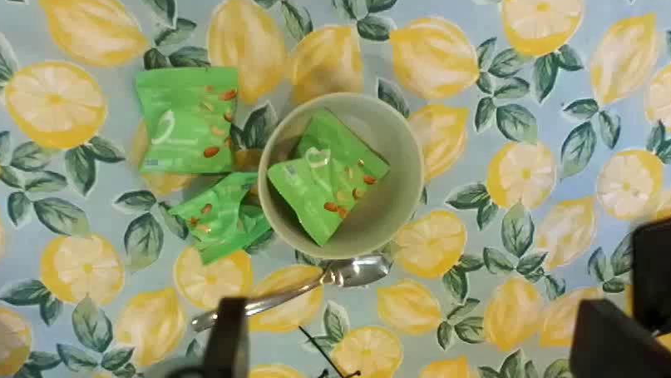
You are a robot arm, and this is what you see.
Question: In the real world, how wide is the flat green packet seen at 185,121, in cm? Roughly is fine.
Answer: Something like 8 centimetres.

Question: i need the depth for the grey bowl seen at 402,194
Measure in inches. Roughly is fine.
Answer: 22 inches.

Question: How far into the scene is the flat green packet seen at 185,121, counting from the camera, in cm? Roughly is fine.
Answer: It's about 52 centimetres away.

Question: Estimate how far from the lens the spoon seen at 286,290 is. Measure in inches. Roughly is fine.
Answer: I'd say 24 inches.

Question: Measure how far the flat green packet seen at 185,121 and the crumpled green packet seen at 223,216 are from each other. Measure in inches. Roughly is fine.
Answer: Approximately 3 inches.

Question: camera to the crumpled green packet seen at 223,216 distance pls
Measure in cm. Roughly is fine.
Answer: Maybe 55 centimetres.

